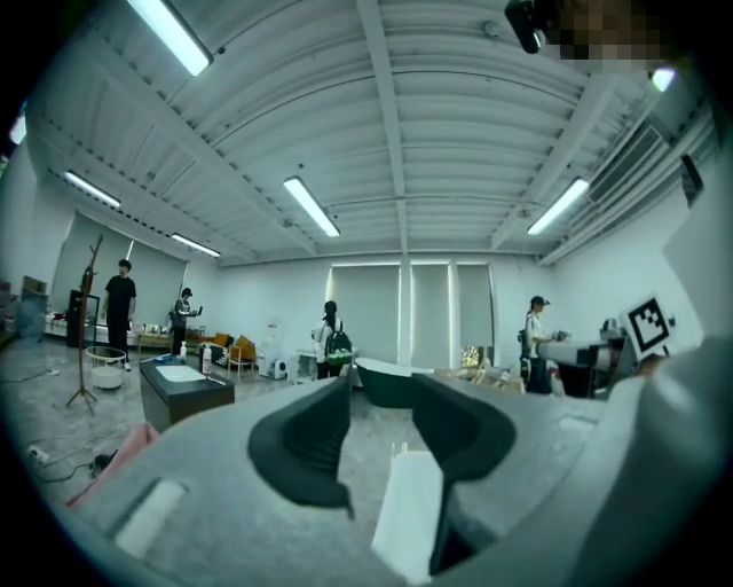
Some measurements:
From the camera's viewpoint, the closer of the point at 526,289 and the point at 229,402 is the point at 229,402.
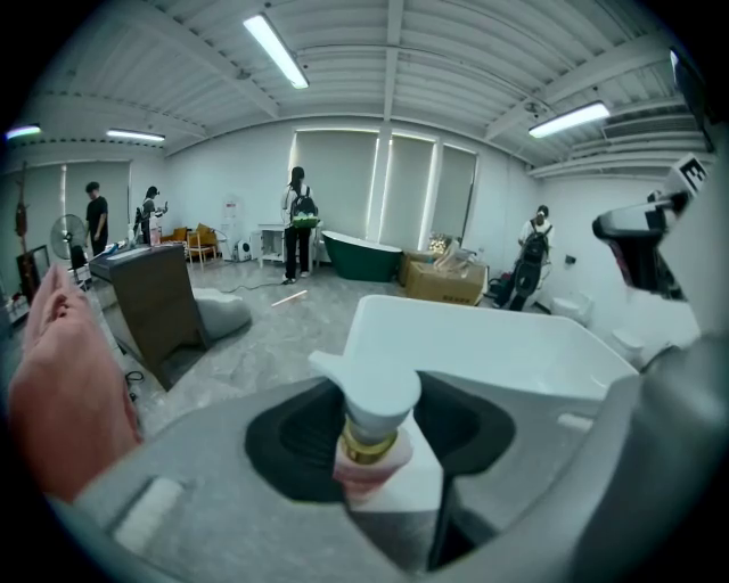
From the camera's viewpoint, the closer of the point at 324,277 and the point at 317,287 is the point at 317,287.
